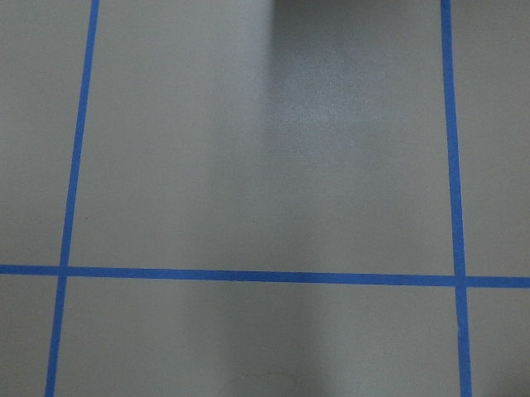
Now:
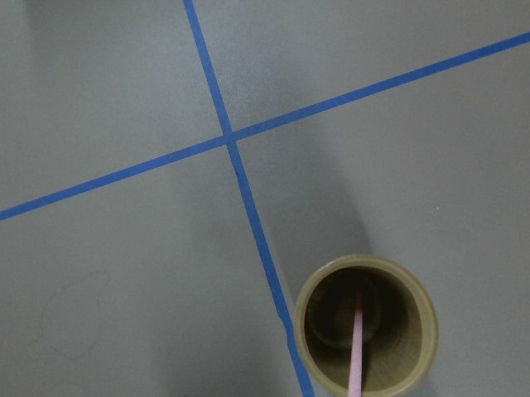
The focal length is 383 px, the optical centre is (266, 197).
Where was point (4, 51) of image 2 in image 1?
[235, 95]
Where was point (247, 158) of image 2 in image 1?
[474, 310]
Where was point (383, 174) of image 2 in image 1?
out of view
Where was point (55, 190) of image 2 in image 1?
[258, 268]
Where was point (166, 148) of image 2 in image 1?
[386, 266]
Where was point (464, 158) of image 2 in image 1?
out of view
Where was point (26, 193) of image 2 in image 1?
[228, 261]
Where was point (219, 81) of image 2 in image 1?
[464, 212]
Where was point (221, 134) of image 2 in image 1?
[452, 274]
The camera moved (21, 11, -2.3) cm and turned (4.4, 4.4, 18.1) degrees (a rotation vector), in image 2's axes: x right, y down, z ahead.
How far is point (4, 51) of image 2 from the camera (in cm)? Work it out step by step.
Same point in image 1: (235, 95)
Lens distortion: small
Without the rotation = (235, 95) rotated by (-4.4, -4.4, -18.1) degrees = (181, 144)
Parallax in x = 181 - 4 = 177 px
Pixels from centre = 181 - 266 = -85 px
Depth = (focal length · move right - pixels from centre · move ahead) / parallax = (383 · 21 - (-85) · (-2.3)) / 177 = (8043 - 195.5) / 177 = 7847.5 / 177 = 44.3 cm
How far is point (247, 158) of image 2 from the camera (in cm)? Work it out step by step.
Same point in image 1: (474, 310)
Lens distortion: small
Without the rotation = (474, 310) rotated by (-4.4, -4.4, -18.1) degrees = (470, 272)
Parallax in x = 470 - 247 = 223 px
Pixels from centre = 470 - 266 = 204 px
Depth = (focal length · move right - pixels from centre · move ahead) / parallax = (383 · 21 - 204 · (-2.3)) / 223 = (8043 - (-469.2)) / 223 = 8512.2 / 223 = 38.2 cm
